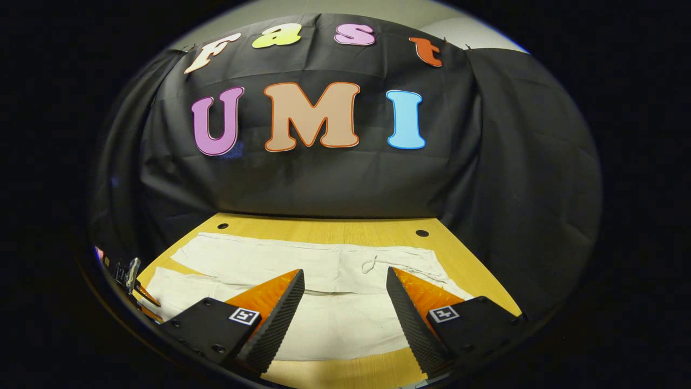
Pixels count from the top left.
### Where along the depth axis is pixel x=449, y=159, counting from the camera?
From the lens, pixel x=449, y=159 is about 70.3 centimetres away.

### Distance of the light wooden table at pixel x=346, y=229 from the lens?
The light wooden table at pixel x=346, y=229 lies at roughly 69.7 centimetres from the camera.

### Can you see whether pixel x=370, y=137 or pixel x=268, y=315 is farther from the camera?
Measured from the camera, the farther of pixel x=370, y=137 and pixel x=268, y=315 is pixel x=370, y=137.

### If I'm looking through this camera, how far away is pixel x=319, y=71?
In this image, the depth of pixel x=319, y=71 is roughly 52.0 centimetres.

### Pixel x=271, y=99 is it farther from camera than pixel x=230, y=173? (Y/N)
N

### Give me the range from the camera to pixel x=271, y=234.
In this image, the depth of pixel x=271, y=234 is roughly 63.8 centimetres.

